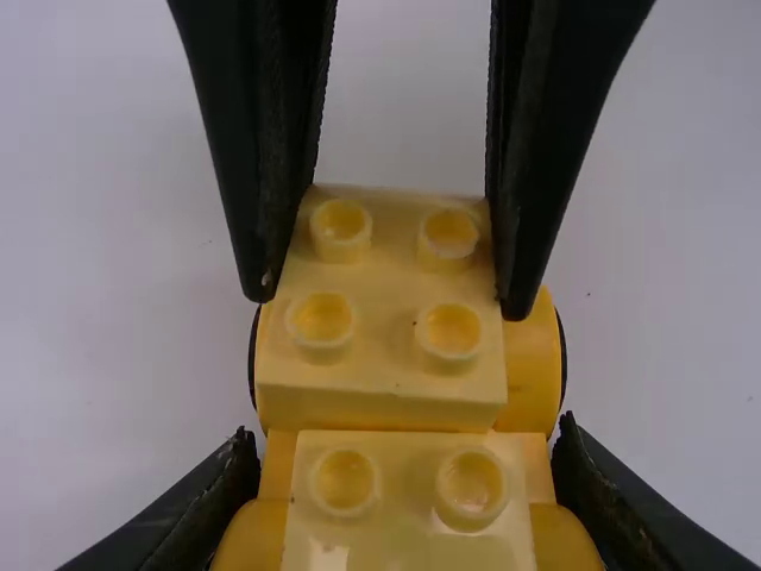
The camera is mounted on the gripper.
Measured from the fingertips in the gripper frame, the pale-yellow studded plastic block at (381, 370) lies 0.1 inches to the left, 1.3 inches up and 0.7 inches back.
